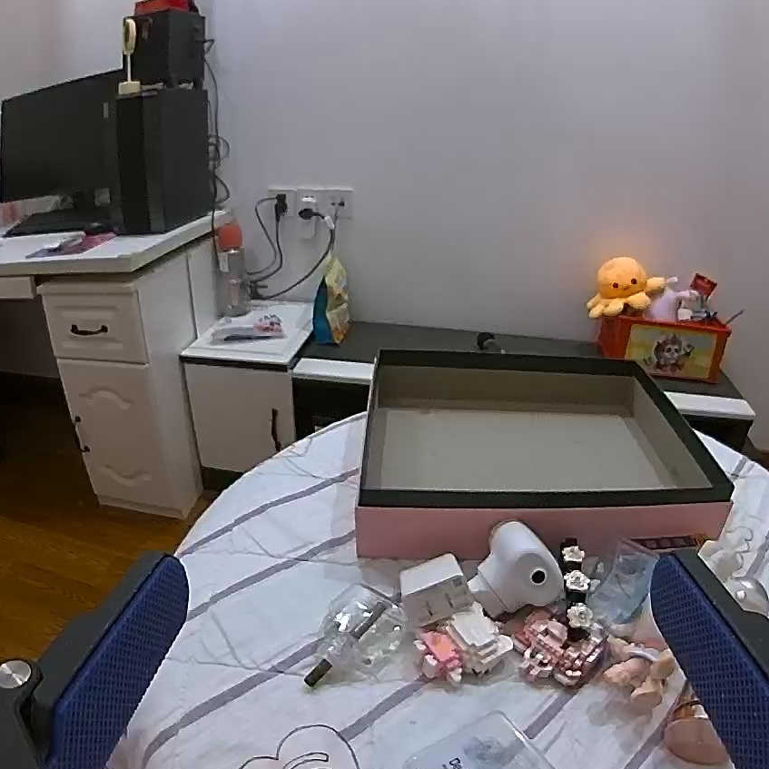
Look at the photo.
The physical width of the white adapter comes out to 0.041 meters.
The estimated depth of the round table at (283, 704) from the camera is 0.271 meters.
From the camera's viewpoint, the closer of the white adapter and the monitor is the white adapter.
